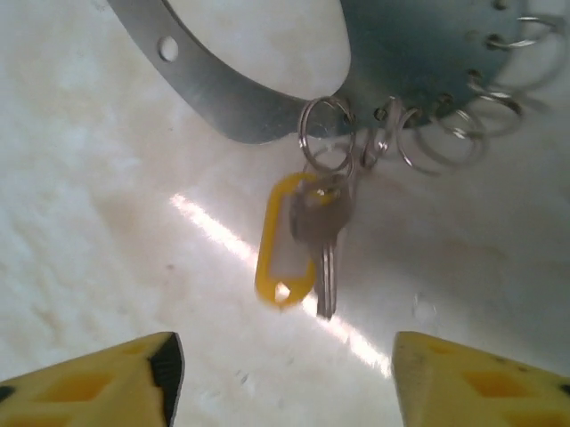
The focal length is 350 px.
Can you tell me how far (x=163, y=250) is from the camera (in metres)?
0.149

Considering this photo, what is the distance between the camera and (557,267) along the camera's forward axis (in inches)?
3.99

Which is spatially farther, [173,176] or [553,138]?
[173,176]

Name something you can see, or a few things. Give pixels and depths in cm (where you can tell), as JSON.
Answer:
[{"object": "glossy yellow plastic tag", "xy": [283, 258], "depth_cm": 12.9}, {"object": "tabletop", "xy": [90, 223], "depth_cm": 16.1}, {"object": "key", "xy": [327, 271], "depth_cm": 12.4}, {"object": "keyring", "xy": [387, 130]}]

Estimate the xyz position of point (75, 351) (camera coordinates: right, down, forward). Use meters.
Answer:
(-0.108, 0.070, 0.179)

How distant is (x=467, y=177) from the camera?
10.6cm

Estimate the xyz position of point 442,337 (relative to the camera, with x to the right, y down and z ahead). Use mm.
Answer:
(52, 40, 116)

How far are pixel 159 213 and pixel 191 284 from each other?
3.2 centimetres

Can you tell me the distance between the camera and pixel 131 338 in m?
0.163

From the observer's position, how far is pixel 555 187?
98 millimetres

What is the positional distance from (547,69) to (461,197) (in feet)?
0.132

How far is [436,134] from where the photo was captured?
0.350ft

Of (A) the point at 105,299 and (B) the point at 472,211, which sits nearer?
(B) the point at 472,211

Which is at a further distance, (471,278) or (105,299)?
(105,299)

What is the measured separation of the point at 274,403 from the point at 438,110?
12.5 cm

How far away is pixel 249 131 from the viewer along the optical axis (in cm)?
12.7

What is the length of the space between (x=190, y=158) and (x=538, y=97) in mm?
116

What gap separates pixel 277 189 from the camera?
125mm
